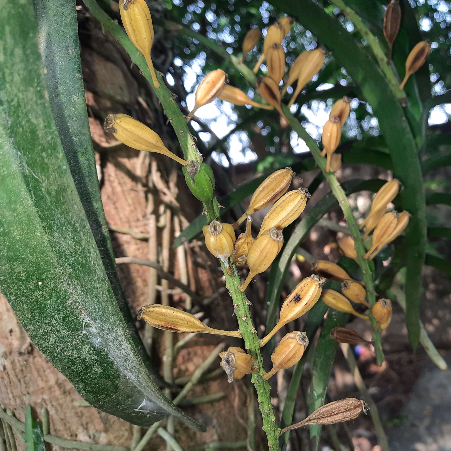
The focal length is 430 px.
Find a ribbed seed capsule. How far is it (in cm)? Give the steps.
Location: (177, 320)
Endpoints: (139, 311), (240, 336)
Apparent size = √((240 − 139)² + (336 − 311)²) = 104 px
Real size ≈ 4.4 cm
Depth = focal length × real size / apparent size = 430 × 4.4 / 104 = 18.2 cm
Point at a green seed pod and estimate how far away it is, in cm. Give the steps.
Location: (200, 180)
Endpoints: (191, 161), (209, 200)
Apparent size = √((209 − 191)² + (200 − 161)²) = 43 px
Real size ≈ 1.6 cm
Depth = focal length × real size / apparent size = 430 × 1.6 / 43 = 16.0 cm
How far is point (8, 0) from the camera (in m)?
0.148
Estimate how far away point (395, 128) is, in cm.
26.6
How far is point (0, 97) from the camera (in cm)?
14.5
